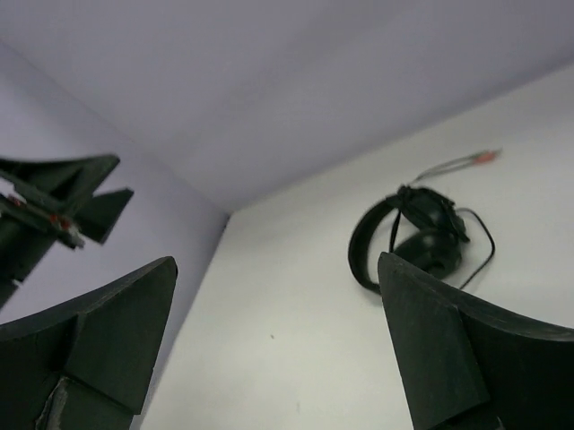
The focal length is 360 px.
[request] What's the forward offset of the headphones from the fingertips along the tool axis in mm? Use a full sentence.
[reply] Ignoring sideways offset, the headphones are ahead of the fingertips along the tool axis by 166 millimeters.
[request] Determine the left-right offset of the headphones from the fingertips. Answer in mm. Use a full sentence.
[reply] Seen from the wrist camera, the headphones are offset from the fingertips by 183 millimeters to the right.
